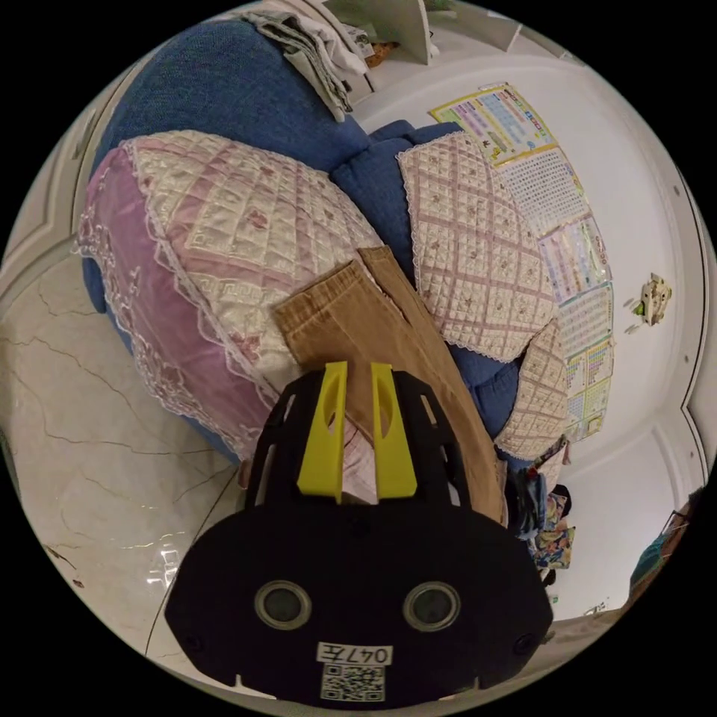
Is the spot at pixel (172, 401) out past 20 cm from the camera?
Answer:
yes
Is the spot at pixel (205, 216) or is the spot at pixel (501, 438) the farther one from the camera?
Answer:
the spot at pixel (501, 438)
Looking at this photo, is the spot at pixel (458, 226) farther from the camera than the spot at pixel (497, 358)?
Answer:
no
How far does the camera sit from the spot at pixel (215, 316)?
Answer:
24.7 cm
Where along the depth axis is the spot at pixel (544, 409), counting from the camera?
Answer:
142.2 cm
Distance between the spot at pixel (501, 438) and the spot at pixel (215, 316) please
Answer:
203.1 cm
Measure how far the spot at pixel (205, 216) and the spot at pixel (458, 226) are from each other.
Answer:
112.6 cm
